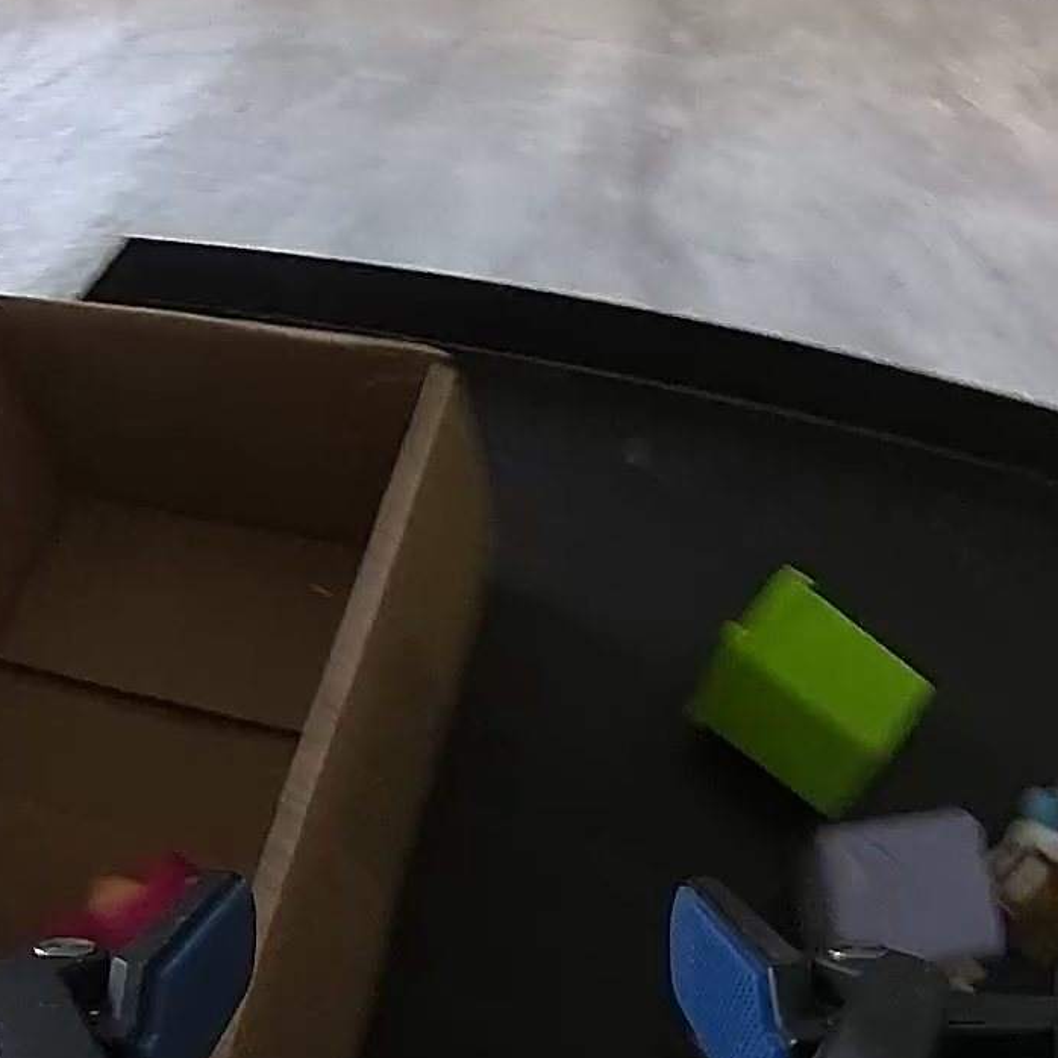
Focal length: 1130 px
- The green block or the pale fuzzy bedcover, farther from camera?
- I'd go with the pale fuzzy bedcover.
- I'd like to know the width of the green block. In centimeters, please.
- Best guess: 5.5 centimetres.
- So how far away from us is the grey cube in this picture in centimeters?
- Its depth is about 25.1 centimetres.
